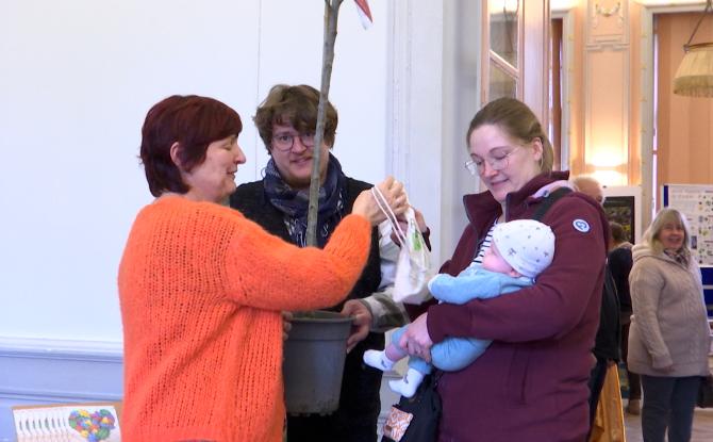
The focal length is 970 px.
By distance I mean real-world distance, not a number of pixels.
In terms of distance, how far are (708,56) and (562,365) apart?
8272mm

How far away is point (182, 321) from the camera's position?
1.77m

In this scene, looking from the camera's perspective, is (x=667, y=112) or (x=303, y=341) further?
(x=667, y=112)

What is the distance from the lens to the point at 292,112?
2342 millimetres

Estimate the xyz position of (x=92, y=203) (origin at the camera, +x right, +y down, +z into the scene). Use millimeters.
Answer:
(-1048, -67, 3857)

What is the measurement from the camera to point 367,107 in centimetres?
356

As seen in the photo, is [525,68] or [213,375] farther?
[525,68]

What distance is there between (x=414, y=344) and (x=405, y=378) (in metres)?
0.13

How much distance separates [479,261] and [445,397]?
0.99ft

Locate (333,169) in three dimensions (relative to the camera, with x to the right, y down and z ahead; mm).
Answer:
(-57, -128, 2438)

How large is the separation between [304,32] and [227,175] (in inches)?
72.2

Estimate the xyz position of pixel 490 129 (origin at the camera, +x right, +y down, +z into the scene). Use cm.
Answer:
(30, -20, 216)

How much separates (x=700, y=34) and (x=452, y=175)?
33.7 feet

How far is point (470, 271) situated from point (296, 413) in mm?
473

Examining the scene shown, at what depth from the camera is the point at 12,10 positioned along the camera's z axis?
396 cm

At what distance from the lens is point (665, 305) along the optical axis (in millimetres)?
5504

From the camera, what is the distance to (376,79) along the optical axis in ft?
11.7

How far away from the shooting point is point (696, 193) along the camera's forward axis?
1068 centimetres

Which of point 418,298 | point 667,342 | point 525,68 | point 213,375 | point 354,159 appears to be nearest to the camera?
point 213,375

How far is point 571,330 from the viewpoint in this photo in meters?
2.02

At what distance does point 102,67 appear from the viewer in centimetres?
386

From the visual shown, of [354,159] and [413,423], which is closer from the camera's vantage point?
[413,423]

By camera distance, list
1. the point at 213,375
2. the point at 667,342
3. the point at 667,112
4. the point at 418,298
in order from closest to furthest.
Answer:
the point at 213,375
the point at 418,298
the point at 667,342
the point at 667,112
